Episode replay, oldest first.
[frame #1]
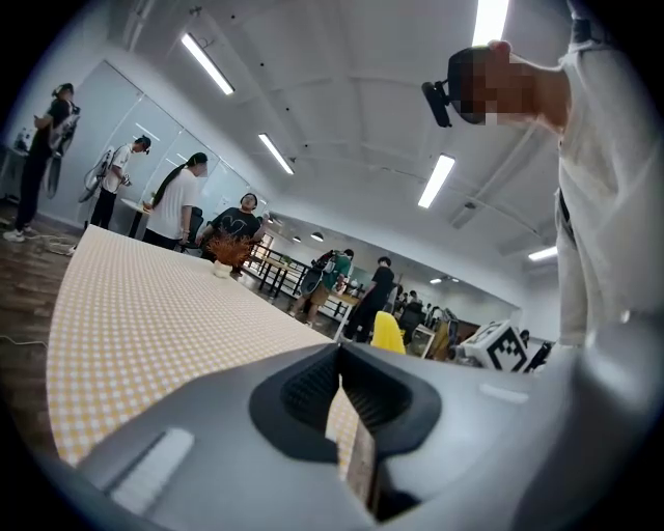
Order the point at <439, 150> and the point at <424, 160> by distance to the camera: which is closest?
The point at <439, 150>.
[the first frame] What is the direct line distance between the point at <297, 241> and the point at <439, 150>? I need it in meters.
5.19m.
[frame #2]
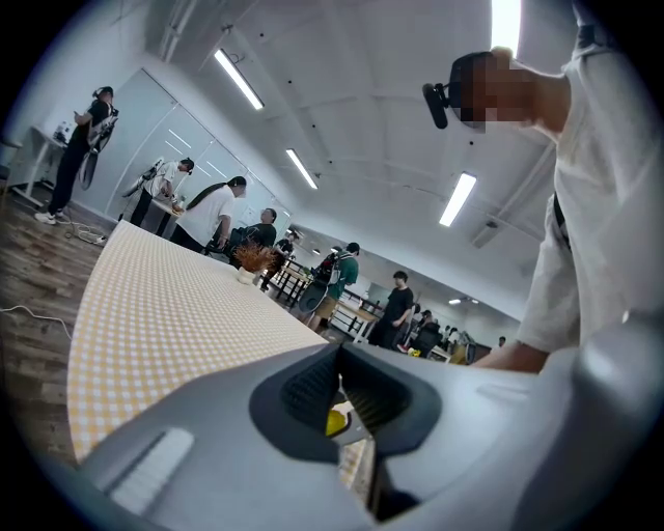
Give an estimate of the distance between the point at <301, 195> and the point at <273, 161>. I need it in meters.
1.50m.
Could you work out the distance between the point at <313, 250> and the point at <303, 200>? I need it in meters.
2.00m.
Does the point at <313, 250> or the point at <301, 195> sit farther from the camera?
The point at <313, 250>.
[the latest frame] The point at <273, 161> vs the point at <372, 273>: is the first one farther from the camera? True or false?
False.
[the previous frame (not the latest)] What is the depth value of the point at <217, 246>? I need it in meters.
0.75m.
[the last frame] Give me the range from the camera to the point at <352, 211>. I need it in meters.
4.42m.
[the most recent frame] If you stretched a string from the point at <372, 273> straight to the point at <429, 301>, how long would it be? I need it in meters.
2.24m.
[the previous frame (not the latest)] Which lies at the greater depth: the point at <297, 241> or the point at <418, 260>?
The point at <297, 241>.
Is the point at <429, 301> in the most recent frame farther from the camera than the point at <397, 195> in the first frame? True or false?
True.
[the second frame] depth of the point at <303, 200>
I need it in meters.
5.01m.
